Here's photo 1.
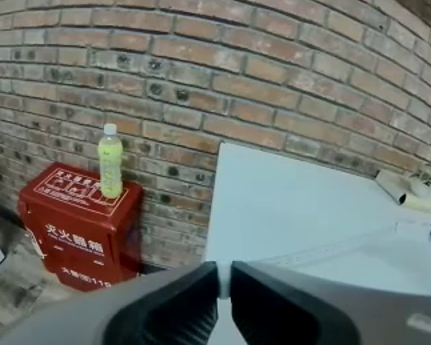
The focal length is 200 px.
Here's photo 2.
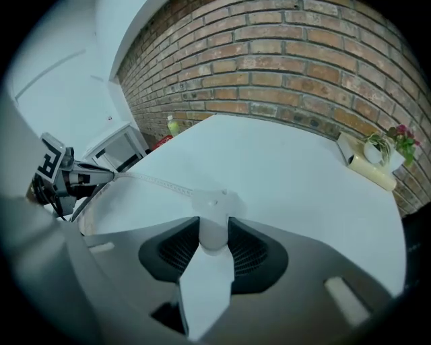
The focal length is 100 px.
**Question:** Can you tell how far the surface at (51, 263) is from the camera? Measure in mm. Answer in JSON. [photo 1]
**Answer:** {"estimate_mm": 646}

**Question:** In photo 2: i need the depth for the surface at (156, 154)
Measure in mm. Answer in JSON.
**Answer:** {"estimate_mm": 279}

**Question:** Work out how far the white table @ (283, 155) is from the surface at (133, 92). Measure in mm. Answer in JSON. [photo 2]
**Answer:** {"estimate_mm": 1476}

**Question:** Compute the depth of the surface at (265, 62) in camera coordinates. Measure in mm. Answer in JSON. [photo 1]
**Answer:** {"estimate_mm": 454}

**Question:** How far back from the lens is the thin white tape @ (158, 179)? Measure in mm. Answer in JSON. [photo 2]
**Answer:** {"estimate_mm": 206}

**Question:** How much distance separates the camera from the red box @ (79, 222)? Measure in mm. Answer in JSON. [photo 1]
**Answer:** {"estimate_mm": 491}

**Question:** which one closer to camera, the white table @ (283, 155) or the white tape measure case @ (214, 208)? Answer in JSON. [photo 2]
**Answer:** {"estimate": "white tape measure case"}

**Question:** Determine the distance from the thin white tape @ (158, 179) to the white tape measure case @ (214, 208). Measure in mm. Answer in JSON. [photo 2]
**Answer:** {"estimate_mm": 156}

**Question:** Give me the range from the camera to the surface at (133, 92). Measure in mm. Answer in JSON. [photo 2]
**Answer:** {"estimate_mm": 785}

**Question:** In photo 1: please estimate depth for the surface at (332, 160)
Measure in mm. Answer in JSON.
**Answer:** {"estimate_mm": 563}

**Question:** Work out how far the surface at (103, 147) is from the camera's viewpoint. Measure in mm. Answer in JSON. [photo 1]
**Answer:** {"estimate_mm": 469}

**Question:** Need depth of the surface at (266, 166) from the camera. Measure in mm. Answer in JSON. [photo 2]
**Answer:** {"estimate_mm": 198}

